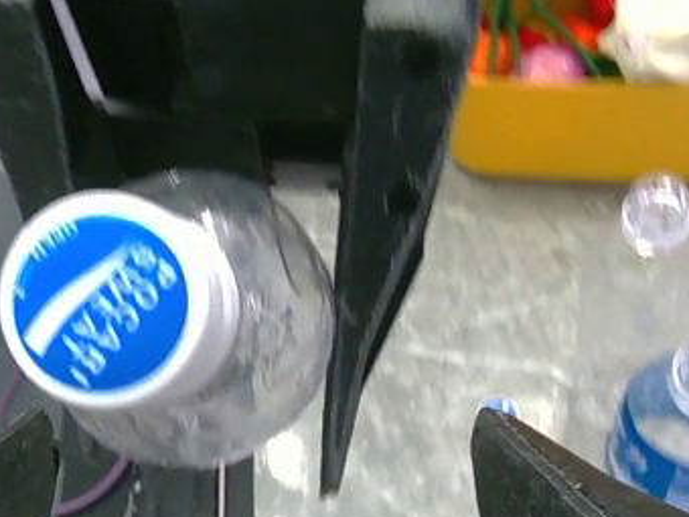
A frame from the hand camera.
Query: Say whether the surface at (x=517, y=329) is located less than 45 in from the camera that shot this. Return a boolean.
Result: true
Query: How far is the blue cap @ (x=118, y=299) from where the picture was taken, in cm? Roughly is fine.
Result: Somewhere near 11 cm.
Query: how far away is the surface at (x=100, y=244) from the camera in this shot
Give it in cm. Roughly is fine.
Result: Approximately 11 cm.
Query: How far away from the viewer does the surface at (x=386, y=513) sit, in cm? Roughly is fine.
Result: It's about 52 cm away.
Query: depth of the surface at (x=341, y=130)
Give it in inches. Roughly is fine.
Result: Maybe 8 in.
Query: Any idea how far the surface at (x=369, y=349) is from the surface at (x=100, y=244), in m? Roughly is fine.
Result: Close to 0.11 m.
